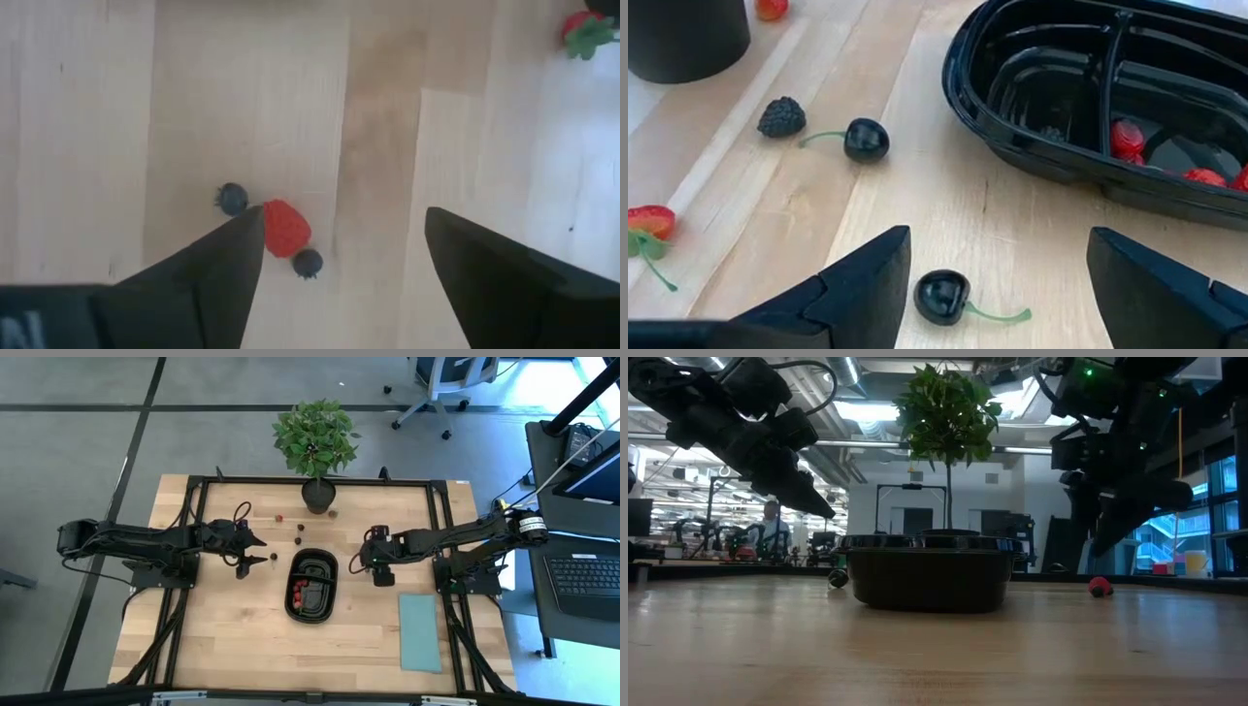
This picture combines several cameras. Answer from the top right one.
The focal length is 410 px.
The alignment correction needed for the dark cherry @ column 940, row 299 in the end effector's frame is 0.8 inches left and 2.2 inches down.
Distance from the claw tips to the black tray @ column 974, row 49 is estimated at 6.4 inches.
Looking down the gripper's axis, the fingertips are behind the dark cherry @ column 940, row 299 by 2.1 inches.
